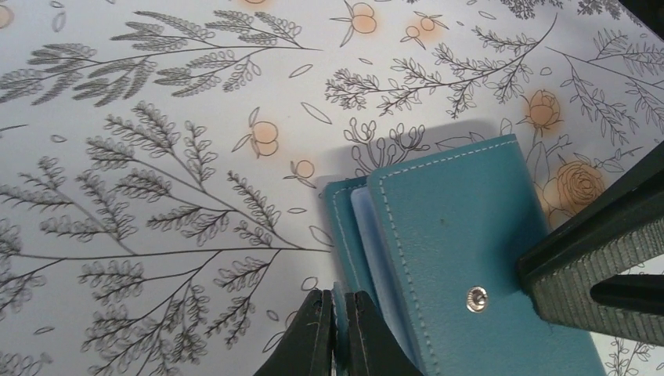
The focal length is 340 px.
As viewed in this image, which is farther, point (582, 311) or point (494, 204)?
point (494, 204)

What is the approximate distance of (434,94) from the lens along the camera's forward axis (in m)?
0.15

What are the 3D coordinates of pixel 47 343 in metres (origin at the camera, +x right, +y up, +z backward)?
(-0.086, -0.047, -0.101)

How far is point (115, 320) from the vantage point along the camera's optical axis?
106 mm

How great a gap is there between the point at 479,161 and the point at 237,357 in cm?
10.9

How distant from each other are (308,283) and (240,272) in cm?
2.4

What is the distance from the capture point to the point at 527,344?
0.12 meters

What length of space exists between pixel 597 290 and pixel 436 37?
0.383 ft

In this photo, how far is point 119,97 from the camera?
11.9 cm

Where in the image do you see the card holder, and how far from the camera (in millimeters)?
(446,235), 116 millimeters

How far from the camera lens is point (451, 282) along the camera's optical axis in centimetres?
11.4

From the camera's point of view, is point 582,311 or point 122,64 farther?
point 122,64

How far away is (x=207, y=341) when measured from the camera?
0.361 feet

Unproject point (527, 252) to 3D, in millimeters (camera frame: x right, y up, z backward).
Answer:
(69, -23, -119)

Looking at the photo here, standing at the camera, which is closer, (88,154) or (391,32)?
(88,154)

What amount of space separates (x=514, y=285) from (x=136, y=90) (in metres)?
0.15

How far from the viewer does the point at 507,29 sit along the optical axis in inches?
6.36

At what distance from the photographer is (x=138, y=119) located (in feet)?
0.39
